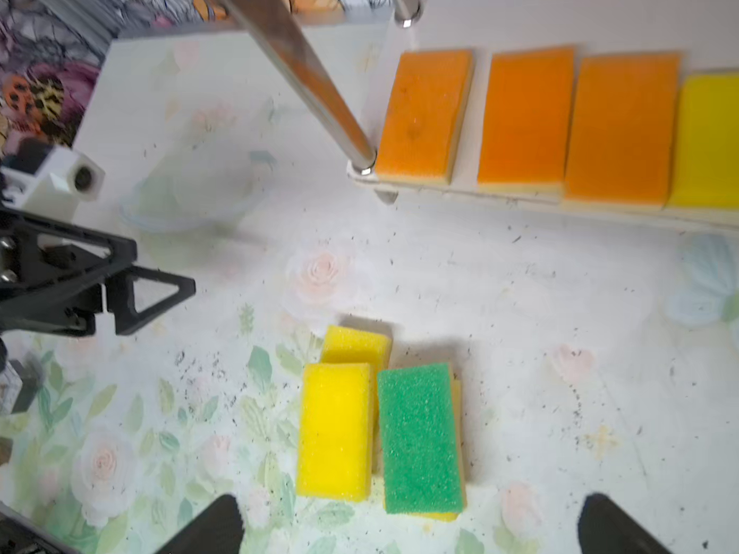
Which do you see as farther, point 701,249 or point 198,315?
point 198,315

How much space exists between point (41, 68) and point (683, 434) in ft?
3.324

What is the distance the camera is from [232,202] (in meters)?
0.518

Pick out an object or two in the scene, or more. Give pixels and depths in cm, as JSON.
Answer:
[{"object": "green-topped sponge", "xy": [421, 436], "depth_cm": 30.2}, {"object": "yellow sponge", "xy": [335, 432], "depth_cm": 33.1}]

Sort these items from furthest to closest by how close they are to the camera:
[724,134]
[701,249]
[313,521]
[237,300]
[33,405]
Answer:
[33,405] → [237,300] → [313,521] → [701,249] → [724,134]

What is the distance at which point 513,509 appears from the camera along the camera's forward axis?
0.293 m

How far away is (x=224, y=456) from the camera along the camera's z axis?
0.419 meters

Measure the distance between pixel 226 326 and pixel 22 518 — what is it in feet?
1.239

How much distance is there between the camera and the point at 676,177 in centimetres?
23.6

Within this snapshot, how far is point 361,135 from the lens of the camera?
335 millimetres

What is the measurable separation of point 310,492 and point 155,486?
0.778 ft

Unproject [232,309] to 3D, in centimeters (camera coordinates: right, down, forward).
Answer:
(-16.8, 4.0, 47.1)

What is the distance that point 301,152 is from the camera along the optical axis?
49.6 cm

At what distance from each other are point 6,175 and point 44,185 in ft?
0.074

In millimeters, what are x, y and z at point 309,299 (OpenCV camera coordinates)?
(-68, 27, 431)

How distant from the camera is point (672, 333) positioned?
0.281 m

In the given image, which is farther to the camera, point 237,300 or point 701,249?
point 237,300

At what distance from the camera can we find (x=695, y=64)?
271 mm
